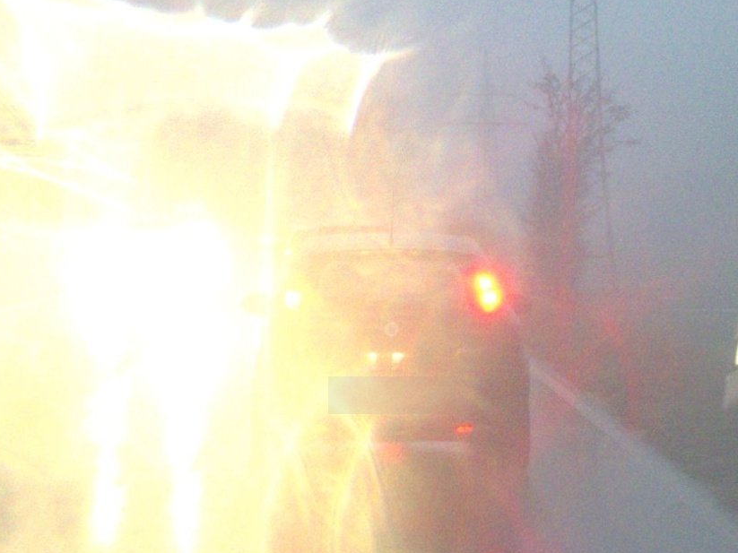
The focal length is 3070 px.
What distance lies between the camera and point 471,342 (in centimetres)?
1734

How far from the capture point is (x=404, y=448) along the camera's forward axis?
56.7 ft

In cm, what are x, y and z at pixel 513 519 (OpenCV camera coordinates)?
(81, 136, 1728)

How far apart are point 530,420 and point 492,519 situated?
23.3 inches

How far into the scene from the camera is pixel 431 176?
57.0 feet

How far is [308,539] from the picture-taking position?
17265 millimetres

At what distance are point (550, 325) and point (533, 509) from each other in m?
1.03

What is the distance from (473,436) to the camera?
17.3 metres

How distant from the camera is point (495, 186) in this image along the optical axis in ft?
57.0

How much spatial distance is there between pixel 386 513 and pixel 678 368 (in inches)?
248

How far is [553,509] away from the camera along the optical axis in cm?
1716

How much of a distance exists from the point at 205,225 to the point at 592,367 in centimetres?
4467

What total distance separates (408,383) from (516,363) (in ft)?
2.03

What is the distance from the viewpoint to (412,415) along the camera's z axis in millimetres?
17301

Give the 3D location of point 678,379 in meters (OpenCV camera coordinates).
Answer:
(2.33, 0.77, 23.08)

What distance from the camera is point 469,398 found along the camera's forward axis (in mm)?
17308

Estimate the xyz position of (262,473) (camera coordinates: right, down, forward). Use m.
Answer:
(-0.60, 1.10, 17.25)

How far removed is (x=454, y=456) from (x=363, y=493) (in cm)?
55
